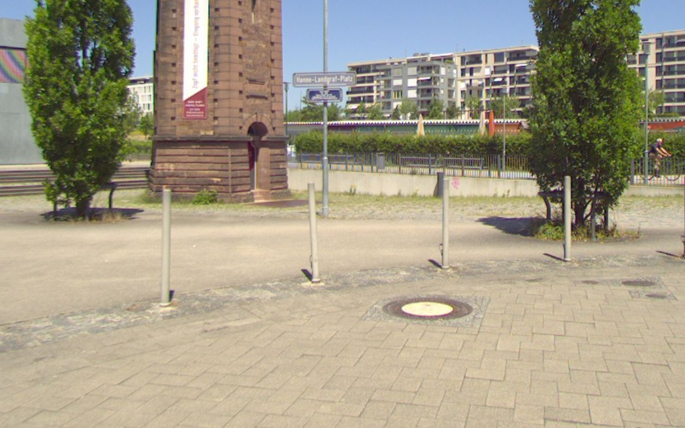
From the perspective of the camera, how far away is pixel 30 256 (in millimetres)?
8134

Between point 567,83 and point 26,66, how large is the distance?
9.25 meters

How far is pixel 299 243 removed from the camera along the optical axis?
8.79 metres

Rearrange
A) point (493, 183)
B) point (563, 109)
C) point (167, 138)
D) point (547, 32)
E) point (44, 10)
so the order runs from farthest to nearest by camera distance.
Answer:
point (167, 138), point (493, 183), point (44, 10), point (547, 32), point (563, 109)

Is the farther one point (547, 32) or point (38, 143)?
point (38, 143)

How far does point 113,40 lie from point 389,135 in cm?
3560

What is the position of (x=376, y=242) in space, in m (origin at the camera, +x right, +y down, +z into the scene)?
(0.46, 0.36, 8.94)

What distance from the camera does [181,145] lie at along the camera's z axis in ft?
87.7

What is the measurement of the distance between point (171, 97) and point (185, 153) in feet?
7.49

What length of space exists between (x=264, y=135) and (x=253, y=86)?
2.07 metres

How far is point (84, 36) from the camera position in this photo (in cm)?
1161

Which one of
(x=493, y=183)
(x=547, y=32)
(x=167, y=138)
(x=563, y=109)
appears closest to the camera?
(x=563, y=109)

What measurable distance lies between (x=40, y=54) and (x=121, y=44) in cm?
136

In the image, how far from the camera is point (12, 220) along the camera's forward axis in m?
11.7

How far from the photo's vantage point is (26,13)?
11.7m

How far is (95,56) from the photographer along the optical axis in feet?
40.8

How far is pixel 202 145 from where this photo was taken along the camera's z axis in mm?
26548

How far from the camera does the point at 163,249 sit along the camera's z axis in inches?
340

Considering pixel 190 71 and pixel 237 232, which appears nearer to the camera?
pixel 237 232

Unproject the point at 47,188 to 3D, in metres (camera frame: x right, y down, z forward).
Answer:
(-5.18, -0.46, 11.98)

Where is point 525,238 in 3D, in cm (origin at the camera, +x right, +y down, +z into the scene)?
(260, 33, 930)

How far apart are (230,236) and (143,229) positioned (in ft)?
5.62

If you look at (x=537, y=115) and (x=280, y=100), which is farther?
(x=280, y=100)
